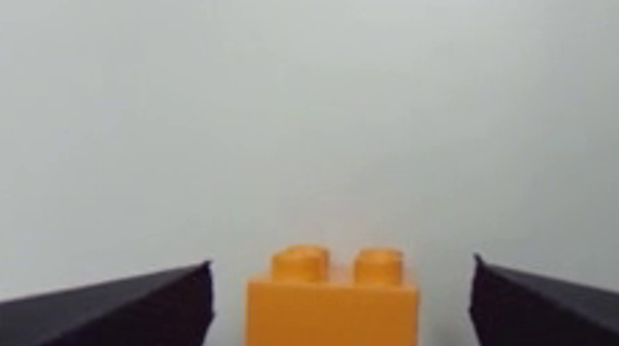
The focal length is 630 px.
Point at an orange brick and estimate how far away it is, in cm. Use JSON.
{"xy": [331, 319], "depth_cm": 11.6}
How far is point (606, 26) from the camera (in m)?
0.140
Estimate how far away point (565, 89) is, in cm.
13.9
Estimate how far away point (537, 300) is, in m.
0.095
